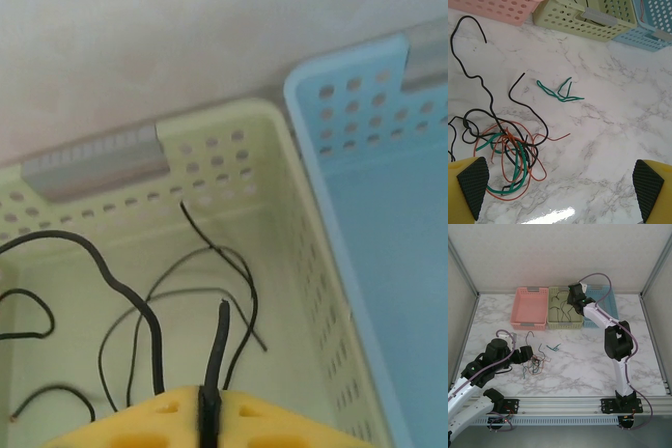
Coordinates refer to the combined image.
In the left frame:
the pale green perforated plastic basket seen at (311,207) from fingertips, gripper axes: 1.8 inches to the right / 0.4 inches up / 4.1 inches forward
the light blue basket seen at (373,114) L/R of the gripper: Right
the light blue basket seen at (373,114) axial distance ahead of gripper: 6.9 inches
